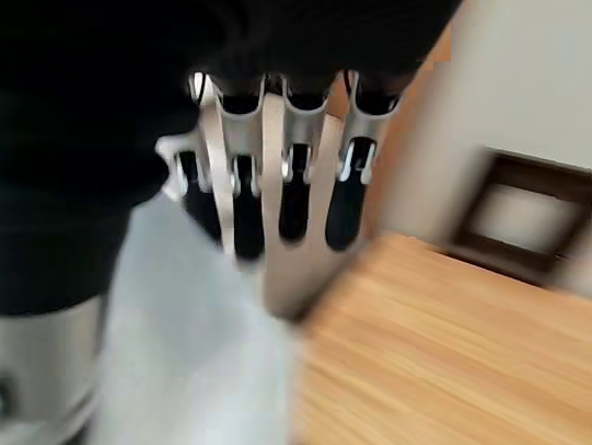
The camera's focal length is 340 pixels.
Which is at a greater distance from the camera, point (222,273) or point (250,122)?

point (222,273)

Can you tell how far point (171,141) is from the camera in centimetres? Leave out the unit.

14.0

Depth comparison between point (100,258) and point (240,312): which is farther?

point (240,312)

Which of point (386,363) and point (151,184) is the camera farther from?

point (386,363)

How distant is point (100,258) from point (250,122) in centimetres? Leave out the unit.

8.3

